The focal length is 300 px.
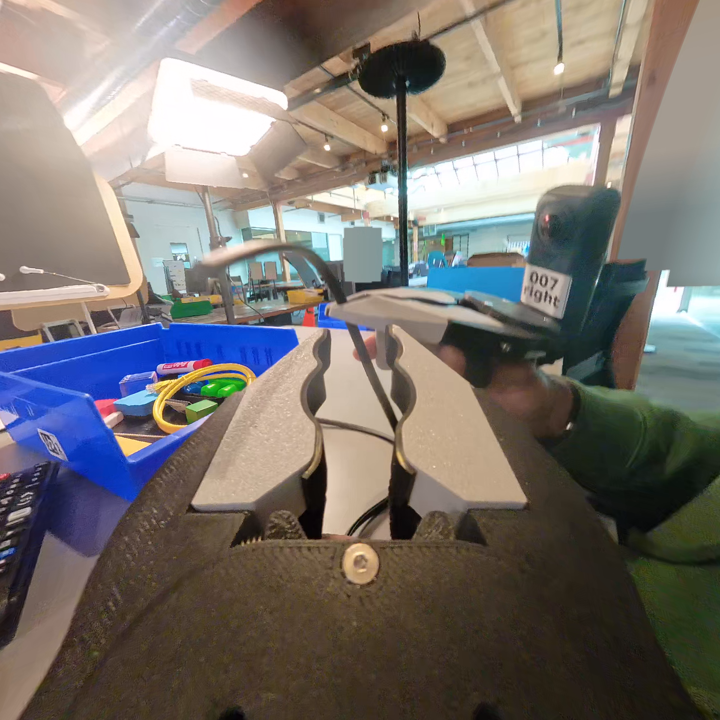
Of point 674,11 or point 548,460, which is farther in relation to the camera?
point 674,11

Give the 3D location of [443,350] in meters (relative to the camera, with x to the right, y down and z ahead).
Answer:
(0.049, -0.006, 0.176)

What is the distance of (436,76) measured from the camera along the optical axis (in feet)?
4.68

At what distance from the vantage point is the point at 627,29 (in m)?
3.07

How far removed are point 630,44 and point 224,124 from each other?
511.4cm

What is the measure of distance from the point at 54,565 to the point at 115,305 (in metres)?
2.24

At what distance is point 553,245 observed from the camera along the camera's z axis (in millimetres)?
200

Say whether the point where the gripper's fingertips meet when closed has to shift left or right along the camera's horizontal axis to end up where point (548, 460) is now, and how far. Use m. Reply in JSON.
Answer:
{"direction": "right", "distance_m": 0.044}

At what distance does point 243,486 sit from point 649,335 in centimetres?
492.5

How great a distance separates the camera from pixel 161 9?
1.95 meters

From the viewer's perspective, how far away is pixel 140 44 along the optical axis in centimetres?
220.6

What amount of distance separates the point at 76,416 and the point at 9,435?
0.885 feet

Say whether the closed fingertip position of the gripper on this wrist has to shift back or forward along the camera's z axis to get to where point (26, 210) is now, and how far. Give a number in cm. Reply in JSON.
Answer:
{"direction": "forward", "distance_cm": 32.4}

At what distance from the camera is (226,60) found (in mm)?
2478

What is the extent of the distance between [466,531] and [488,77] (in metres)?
5.88

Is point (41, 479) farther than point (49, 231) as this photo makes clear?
No

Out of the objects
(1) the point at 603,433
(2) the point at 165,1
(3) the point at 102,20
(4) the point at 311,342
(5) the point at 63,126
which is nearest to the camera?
(4) the point at 311,342

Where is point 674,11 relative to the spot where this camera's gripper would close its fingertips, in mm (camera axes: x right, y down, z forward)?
(1122, -1226, 926)

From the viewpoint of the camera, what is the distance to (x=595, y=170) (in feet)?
15.09

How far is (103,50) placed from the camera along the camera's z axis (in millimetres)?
2375

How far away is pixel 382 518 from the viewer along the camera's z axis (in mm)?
213

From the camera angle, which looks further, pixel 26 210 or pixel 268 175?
pixel 268 175

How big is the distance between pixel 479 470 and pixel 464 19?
3.94 m

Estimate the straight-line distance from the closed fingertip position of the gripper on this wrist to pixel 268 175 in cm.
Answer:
80.4

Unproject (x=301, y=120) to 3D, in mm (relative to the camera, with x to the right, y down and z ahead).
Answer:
(-862, -3539, 4465)

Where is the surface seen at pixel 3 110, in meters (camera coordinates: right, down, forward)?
(-0.581, -0.408, 0.493)

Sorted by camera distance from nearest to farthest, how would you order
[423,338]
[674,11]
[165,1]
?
[423,338], [674,11], [165,1]
